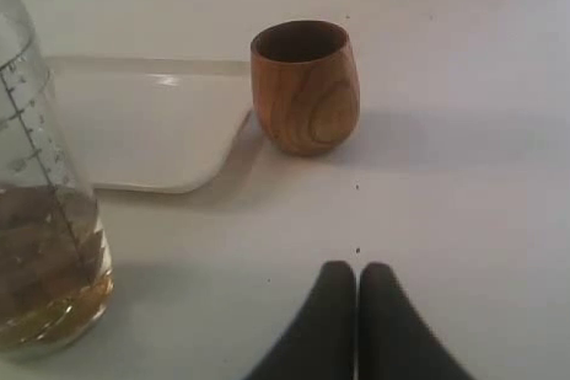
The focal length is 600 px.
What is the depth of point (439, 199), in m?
0.386
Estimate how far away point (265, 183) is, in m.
0.409
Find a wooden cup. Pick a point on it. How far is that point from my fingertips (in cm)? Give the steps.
Where the fingertips would meet: at (356, 335), depth ≈ 12.0 cm
Wooden cup: at (306, 86), depth ≈ 38.9 cm
Ahead = object depth − fingertip depth = 38.9 − 12.0 = 26.9 cm
Right of the fingertips ≈ -2.8 cm
Down from the fingertips ≈ -8.4 cm
Distance = √(ahead² + right² + down²) = √(26.9² + (-2.8)² + (-8.4)²) = 28.3 cm
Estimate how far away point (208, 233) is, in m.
0.371
